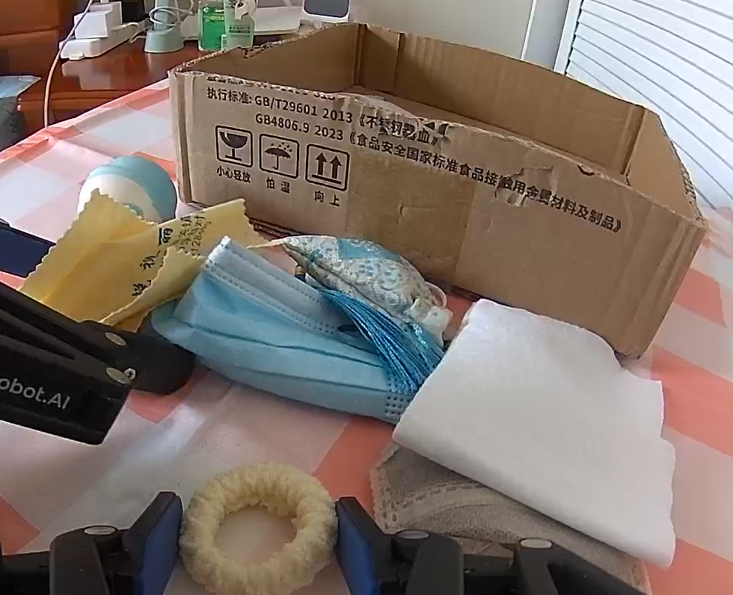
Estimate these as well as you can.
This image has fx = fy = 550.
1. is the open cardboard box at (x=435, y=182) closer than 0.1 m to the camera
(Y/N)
N
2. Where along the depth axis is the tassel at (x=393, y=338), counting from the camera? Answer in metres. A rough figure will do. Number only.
0.20
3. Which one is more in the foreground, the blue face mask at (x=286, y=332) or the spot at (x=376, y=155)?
blue face mask at (x=286, y=332)
